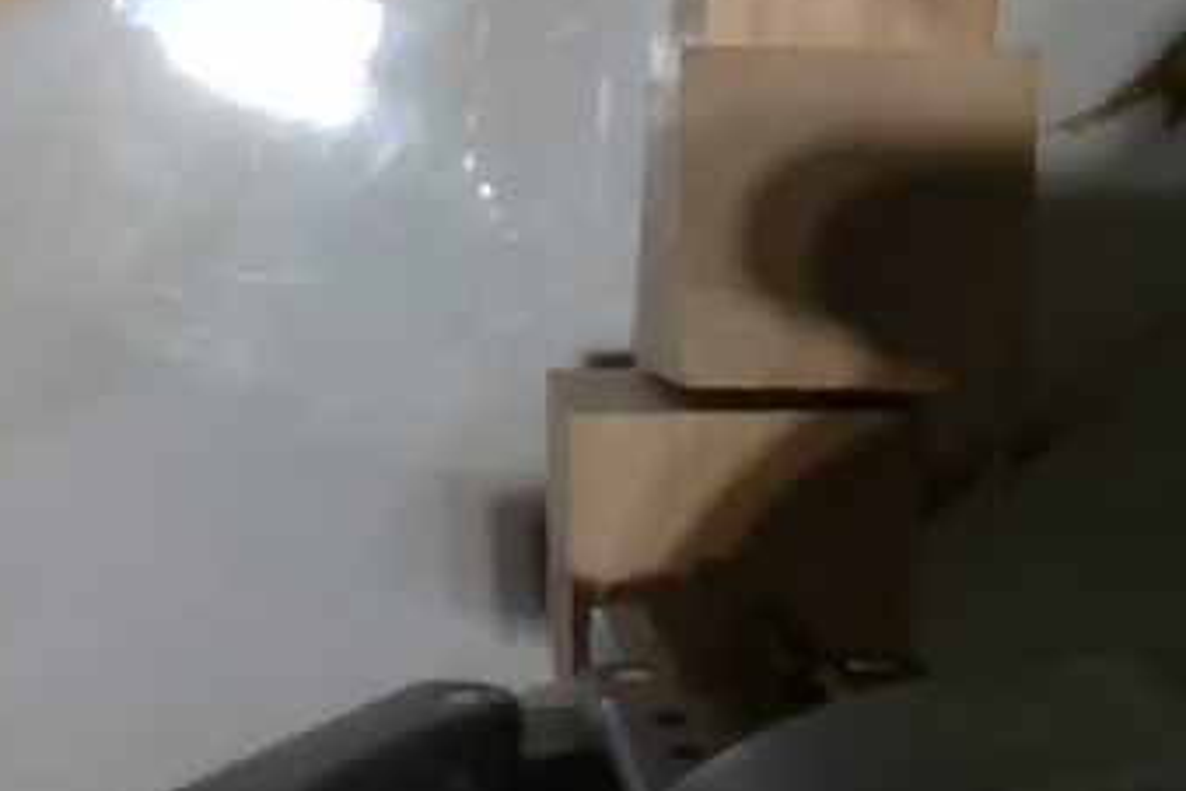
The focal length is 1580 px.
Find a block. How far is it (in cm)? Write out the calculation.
Location: (837, 201)
Endpoints: (830, 391), (840, 52)
Size in the image = sqrt((840 - 830)^2 + (391 - 52)^2) = 339 px
True size: about 4.7 cm
Depth = focal length * true size / size in the image = 1580 * 4.7 / 339 = 21.9 cm
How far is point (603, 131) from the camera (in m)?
0.319
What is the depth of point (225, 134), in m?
0.322
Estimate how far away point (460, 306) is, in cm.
32.4
